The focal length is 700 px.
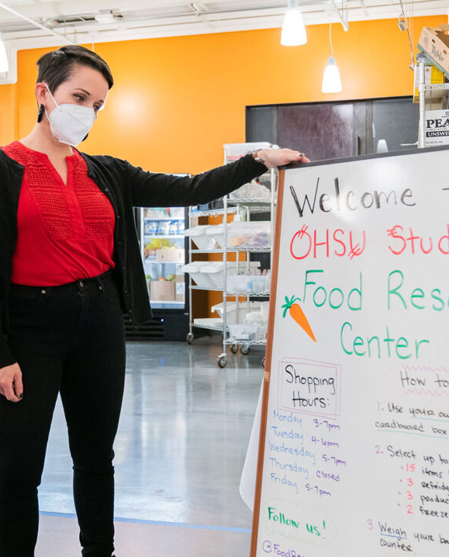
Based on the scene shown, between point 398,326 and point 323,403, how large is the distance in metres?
0.29

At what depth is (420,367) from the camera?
158 centimetres

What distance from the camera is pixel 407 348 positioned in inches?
63.2

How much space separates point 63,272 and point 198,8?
24.2ft

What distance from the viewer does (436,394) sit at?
5.08 ft

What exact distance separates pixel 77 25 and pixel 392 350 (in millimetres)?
8629

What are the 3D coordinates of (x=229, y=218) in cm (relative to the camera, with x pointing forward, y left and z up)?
(897, -6, 77)

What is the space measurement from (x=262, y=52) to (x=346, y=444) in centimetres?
796

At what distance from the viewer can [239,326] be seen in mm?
7060

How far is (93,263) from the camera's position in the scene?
199cm

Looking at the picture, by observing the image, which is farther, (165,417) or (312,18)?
(312,18)

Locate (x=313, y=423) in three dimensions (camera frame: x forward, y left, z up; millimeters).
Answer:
(1772, -227, -368)

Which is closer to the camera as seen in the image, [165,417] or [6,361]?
[6,361]

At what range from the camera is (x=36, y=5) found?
8899mm

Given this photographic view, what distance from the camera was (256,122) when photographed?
9.00 metres

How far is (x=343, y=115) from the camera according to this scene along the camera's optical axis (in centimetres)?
865

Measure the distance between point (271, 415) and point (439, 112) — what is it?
2347 mm

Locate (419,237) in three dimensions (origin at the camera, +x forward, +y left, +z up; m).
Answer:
(1.60, -0.45, 0.09)

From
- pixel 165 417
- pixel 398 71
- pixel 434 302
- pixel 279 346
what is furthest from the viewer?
pixel 398 71

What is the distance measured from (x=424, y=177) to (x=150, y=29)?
27.4 feet

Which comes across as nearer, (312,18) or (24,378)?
(24,378)

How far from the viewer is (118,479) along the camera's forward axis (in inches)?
134

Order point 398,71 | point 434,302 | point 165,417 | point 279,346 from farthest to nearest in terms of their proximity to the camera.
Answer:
point 398,71 > point 165,417 > point 279,346 > point 434,302
